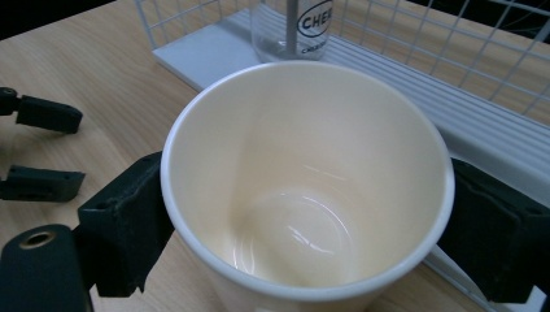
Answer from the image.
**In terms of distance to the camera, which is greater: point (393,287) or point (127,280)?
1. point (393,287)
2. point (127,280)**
1

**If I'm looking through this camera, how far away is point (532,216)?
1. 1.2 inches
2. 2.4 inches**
2

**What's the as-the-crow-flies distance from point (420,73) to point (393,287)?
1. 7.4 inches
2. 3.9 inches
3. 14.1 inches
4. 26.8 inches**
1

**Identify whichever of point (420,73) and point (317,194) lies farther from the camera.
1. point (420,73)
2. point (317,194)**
1

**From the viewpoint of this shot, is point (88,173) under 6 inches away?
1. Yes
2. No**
2

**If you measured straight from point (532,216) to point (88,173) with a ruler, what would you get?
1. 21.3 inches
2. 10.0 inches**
2

